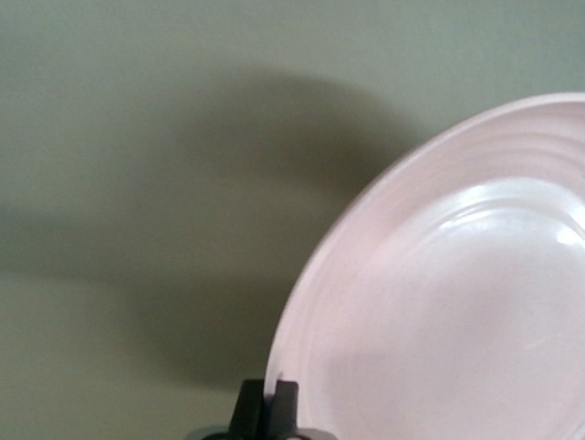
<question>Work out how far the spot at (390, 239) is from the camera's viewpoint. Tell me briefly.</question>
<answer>18.1 cm, roughly.</answer>
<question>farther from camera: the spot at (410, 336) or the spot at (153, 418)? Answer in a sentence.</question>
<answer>The spot at (153, 418) is the more distant one.</answer>
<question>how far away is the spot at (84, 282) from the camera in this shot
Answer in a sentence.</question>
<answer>Its depth is about 27.5 cm.</answer>
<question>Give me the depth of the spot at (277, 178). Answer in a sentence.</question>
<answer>It's 27.3 cm away.</answer>
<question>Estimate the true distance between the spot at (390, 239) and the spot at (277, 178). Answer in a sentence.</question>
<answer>I get 10.7 cm.</answer>
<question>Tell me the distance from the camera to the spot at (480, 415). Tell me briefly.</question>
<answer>About 20.6 cm.</answer>
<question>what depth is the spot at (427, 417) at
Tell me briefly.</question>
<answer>Around 20.1 cm.</answer>
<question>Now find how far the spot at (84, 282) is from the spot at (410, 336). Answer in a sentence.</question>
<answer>My estimate is 18.7 cm.</answer>
